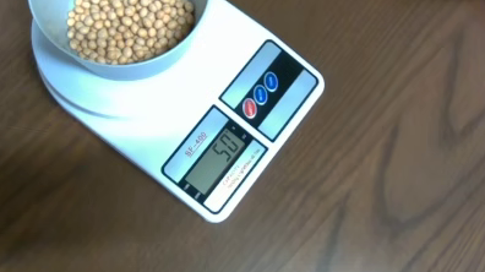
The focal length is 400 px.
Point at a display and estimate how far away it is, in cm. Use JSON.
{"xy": [221, 154], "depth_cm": 30.7}
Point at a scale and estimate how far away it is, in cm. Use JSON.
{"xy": [199, 121], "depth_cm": 30.7}
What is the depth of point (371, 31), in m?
0.353
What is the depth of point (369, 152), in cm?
33.1
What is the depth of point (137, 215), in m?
0.313
